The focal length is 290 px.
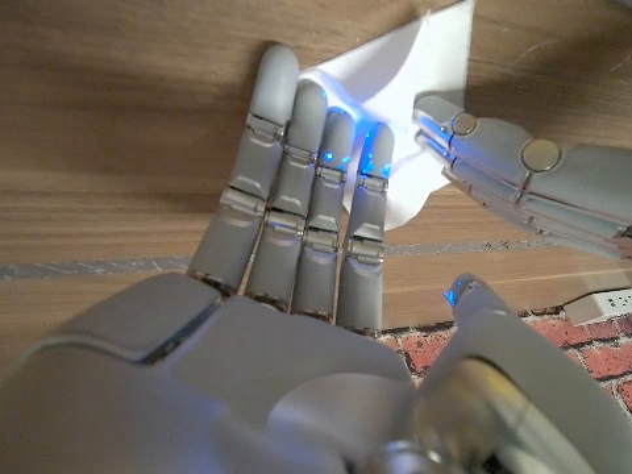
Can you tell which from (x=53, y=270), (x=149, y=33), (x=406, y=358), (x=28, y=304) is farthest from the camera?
(x=406, y=358)

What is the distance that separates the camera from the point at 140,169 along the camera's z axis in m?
0.15

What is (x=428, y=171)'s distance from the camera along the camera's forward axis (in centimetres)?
16.8

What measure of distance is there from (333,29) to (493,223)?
21.4 cm

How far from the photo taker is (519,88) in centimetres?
13.9

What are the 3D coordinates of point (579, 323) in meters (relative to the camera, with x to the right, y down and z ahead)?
(0.553, 0.167, 0.559)

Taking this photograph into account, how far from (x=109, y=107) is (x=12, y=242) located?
11.6 centimetres

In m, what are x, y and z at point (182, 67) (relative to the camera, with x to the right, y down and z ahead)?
(-0.048, -0.057, 0.114)

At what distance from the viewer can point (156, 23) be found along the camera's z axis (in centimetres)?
10.3

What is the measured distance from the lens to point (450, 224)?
23.9 centimetres

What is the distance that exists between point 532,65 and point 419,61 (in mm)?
58

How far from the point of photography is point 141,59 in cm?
11.1

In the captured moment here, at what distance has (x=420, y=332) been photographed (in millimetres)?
510

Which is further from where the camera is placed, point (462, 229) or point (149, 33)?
point (462, 229)

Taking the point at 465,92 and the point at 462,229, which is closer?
the point at 465,92

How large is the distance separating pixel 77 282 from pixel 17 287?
34 millimetres

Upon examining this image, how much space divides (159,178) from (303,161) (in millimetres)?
83

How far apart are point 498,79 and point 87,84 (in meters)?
0.17

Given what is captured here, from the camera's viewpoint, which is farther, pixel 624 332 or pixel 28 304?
pixel 624 332

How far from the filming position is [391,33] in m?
0.11

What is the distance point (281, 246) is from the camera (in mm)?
107

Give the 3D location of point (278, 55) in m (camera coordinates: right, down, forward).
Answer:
(-0.013, -0.060, 0.110)

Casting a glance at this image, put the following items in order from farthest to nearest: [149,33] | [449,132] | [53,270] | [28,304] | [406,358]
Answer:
1. [406,358]
2. [28,304]
3. [53,270]
4. [449,132]
5. [149,33]
